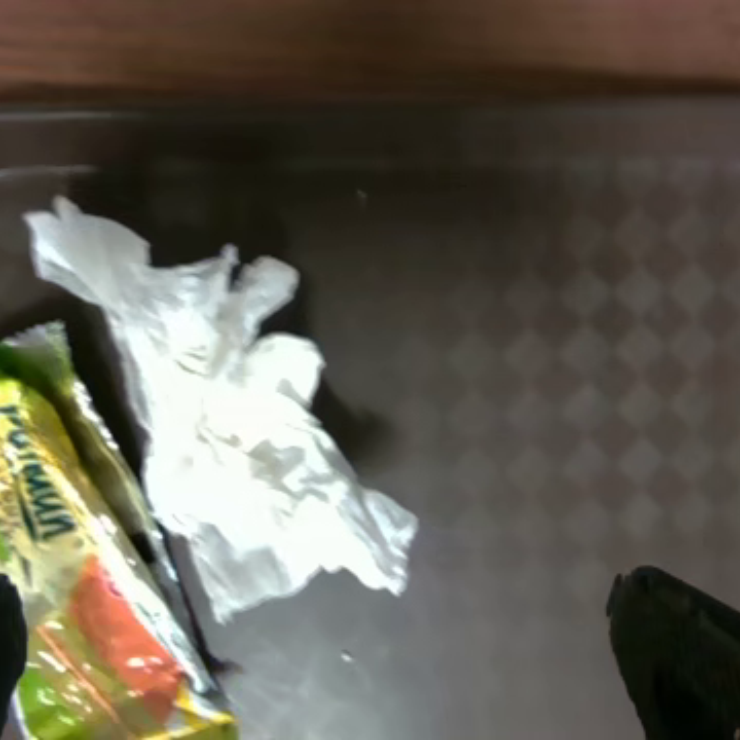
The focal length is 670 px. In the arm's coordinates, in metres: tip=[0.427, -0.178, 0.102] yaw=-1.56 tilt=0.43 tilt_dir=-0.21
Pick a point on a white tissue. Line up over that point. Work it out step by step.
White tissue: at (255, 492)
Spot straight below the gripper: (278, 491)
Error right in the picture ≈ -0.006 m
Error up in the picture ≈ -0.001 m
Picture right, in the arm's axes = (cos(yaw), sin(yaw)) = (cos(-1.56), sin(-1.56)) = (0.011, -1.000)
Picture up, in the arm's axes = (-sin(yaw), cos(yaw)) = (1.000, 0.011)
Move = error right × picture right + error up × picture up = -0.006 × (0.011, -1.000) + (-0.001) × (1.000, 0.011) = (-0.001, 0.006) m
New position = tip + move = (0.427, -0.178) + (-0.001, 0.006) = (0.426, -0.172) m
Length of the move = √((-0.001)² + 0.006²) = 0.006 m
Lined up before the move (within 0.02 m)? 0.006 < 0.02, so yes
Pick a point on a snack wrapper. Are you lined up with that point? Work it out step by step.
Snack wrapper: at (114, 679)
Spot straight below the gripper: (278, 491)
Error right in the picture ≈ -0.046 m
Error up in the picture ≈ -0.058 m
Picture right, in the arm's axes = (cos(yaw), sin(yaw)) = (cos(-1.56), sin(-1.56)) = (0.011, -1.000)
Picture up, in the arm's axes = (-sin(yaw), cos(yaw)) = (1.000, 0.011)
Move = error right × picture right + error up × picture up = -0.046 × (0.011, -1.000) + (-0.058) × (1.000, 0.011) = (-0.059, 0.045) m
New position = tip + move = (0.427, -0.178) + (-0.059, 0.045) = (0.368, -0.133) m
Length of the move = √((-0.059)² + 0.045²) = 0.074 m
Lined up (within 0.02 m)? 0.074 ≥ 0.02, so no
